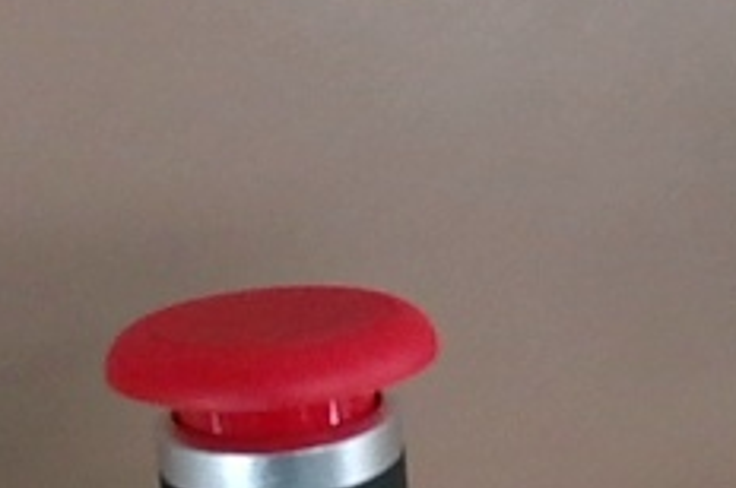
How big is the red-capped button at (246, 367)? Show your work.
Real size ~ 3.5 cm
Endpoints: (109, 367), (420, 367)
Size in pixels = 420 - 109 = 311 px
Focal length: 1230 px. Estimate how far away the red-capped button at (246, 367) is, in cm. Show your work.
Depth = focal length * real size / size in pixels = 1230 * 3.5 / 311 = 13.8 cm
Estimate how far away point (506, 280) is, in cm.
36.3
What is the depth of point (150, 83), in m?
0.34
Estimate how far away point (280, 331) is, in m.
0.14
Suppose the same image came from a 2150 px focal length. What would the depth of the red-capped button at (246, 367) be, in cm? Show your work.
Depth = focal length * real size / size in pixels = 2150 * 3.5 / 311 = 24.2 cm
